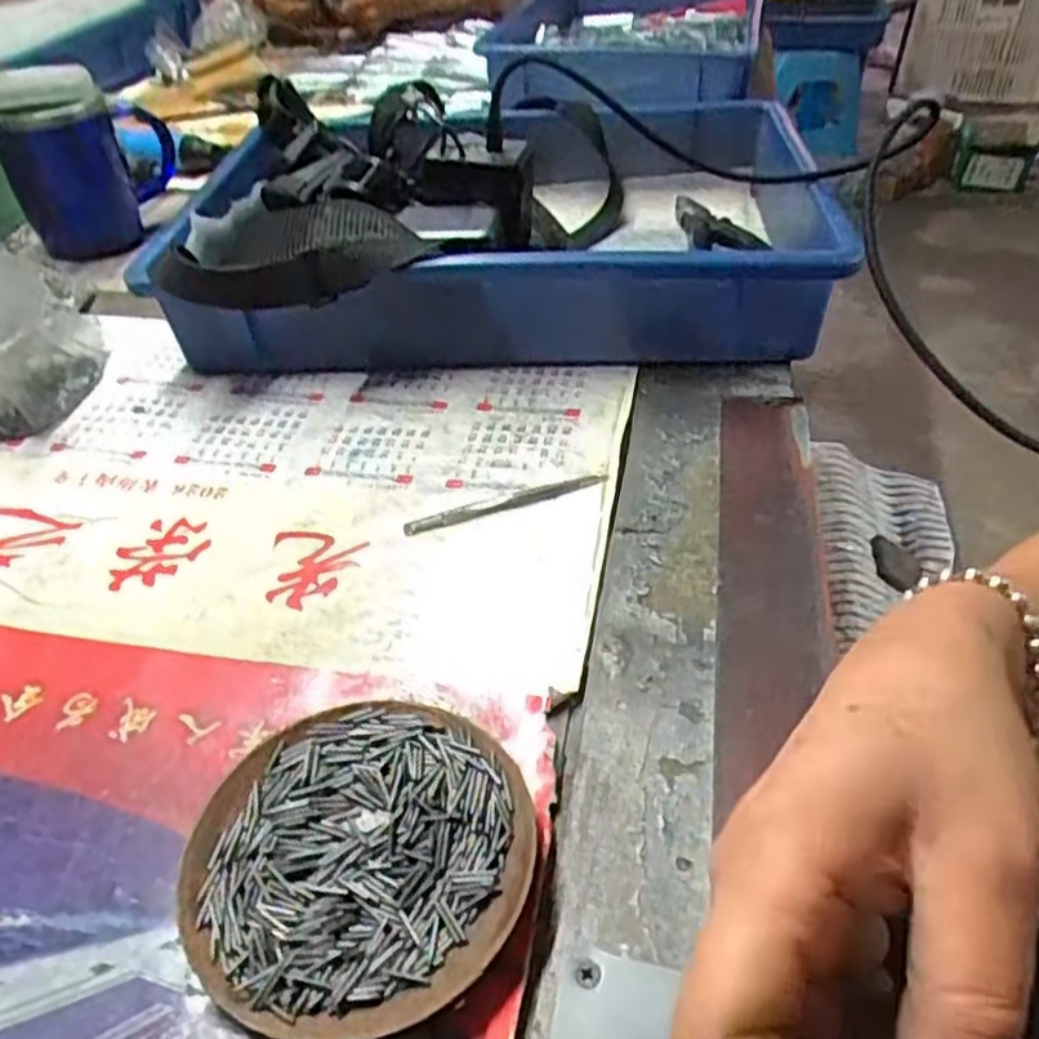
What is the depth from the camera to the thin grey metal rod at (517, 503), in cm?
43.4
